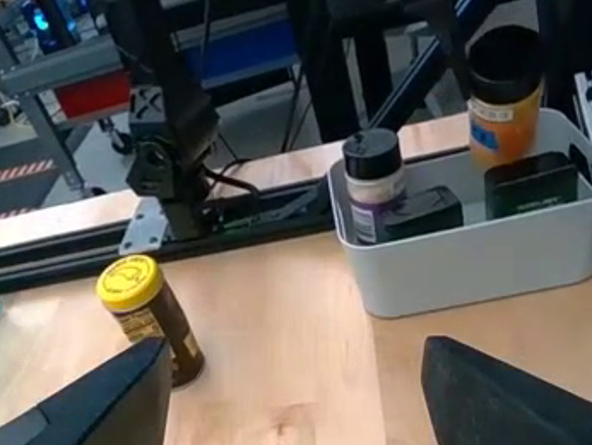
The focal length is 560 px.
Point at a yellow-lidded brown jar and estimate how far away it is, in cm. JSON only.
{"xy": [137, 298], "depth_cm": 39.9}
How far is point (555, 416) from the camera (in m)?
0.070
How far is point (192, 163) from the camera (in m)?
0.536
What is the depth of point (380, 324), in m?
0.443
